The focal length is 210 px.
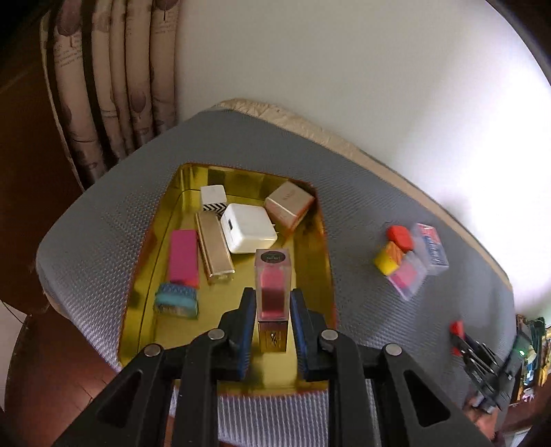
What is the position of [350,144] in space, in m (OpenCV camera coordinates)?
(0.199, -0.236, 0.479)

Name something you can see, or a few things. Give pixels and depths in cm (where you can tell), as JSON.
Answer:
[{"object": "gold bar", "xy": [214, 246], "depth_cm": 22.9}, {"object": "curtain", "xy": [103, 86]}, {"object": "small white box", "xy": [213, 196], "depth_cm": 25.4}, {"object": "clear pink lipstick case", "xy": [272, 292]}, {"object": "white charger", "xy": [248, 227], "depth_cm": 23.8}, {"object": "magenta box", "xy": [184, 256], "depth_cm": 21.5}]

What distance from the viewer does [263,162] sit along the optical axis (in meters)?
0.363

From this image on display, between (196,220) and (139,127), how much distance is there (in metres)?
0.598

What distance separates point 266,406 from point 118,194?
358mm

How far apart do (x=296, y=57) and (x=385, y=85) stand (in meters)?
0.232

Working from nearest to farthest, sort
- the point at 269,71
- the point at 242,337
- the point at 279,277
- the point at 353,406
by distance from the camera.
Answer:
the point at 353,406 < the point at 242,337 < the point at 279,277 < the point at 269,71

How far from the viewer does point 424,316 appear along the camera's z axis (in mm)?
264

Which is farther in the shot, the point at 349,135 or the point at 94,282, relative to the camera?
the point at 349,135

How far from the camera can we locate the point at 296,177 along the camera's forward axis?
359 millimetres

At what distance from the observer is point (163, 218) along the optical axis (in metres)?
0.220

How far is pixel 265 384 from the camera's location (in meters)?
0.174

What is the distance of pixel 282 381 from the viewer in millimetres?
179

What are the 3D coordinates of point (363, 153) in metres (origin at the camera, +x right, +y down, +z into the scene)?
(0.232, -0.211, 0.474)

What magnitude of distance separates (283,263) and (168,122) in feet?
2.608

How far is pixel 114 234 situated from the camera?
0.771ft

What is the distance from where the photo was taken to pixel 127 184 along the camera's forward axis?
28.2 centimetres

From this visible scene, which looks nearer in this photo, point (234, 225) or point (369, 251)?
point (234, 225)
